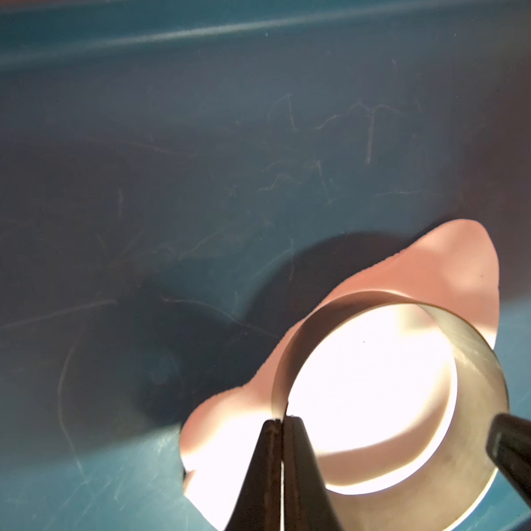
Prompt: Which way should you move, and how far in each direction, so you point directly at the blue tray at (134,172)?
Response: left: 5 centimetres / up: 7 centimetres

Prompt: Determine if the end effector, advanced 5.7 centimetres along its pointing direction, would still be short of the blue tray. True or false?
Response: false

